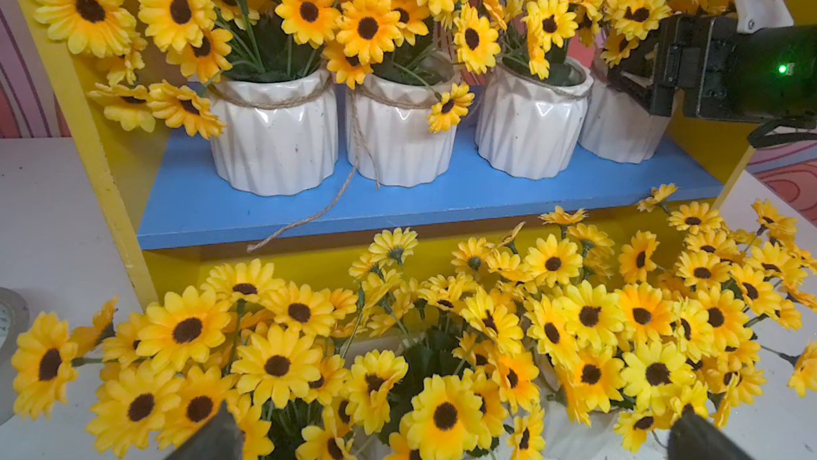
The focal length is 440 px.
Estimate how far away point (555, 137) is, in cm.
35.8
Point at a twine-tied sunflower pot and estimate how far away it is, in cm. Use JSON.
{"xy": [277, 146], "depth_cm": 28.9}
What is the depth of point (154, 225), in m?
0.277
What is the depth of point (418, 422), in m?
0.205
